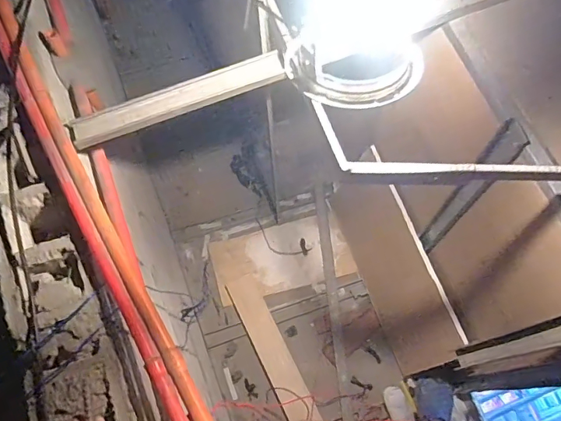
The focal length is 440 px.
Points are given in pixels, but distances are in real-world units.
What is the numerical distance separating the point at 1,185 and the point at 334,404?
1.14 meters

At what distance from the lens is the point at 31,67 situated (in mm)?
837

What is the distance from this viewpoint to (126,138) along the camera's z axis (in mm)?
1738

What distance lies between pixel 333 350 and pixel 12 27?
1238 mm

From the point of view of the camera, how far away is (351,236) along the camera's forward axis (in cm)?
160.2

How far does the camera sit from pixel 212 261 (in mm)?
1614

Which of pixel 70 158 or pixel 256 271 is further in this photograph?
pixel 256 271

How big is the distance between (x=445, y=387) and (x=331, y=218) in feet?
2.36

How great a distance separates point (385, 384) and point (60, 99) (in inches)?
49.71

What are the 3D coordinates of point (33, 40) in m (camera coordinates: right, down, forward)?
(-0.484, -0.327, 0.922)

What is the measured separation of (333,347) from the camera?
4.927 ft

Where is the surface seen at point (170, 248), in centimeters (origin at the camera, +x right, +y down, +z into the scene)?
(-39.1, 14.2, 156.8)

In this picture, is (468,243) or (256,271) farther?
(256,271)

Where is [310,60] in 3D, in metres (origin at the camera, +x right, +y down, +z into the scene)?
(0.030, -0.146, 0.460)

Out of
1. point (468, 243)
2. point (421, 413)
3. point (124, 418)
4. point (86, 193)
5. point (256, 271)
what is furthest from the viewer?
point (256, 271)

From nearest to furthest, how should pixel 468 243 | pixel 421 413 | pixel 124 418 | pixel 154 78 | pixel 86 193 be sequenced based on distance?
pixel 124 418, pixel 86 193, pixel 468 243, pixel 421 413, pixel 154 78

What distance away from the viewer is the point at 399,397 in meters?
1.40

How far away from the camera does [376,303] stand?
4.926 ft

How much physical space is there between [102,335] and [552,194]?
0.77 metres

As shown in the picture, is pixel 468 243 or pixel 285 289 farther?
pixel 285 289

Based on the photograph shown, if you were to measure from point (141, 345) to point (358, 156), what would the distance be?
103.0 centimetres

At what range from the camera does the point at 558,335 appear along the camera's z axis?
0.78 metres

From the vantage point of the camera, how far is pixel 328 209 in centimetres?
168.5
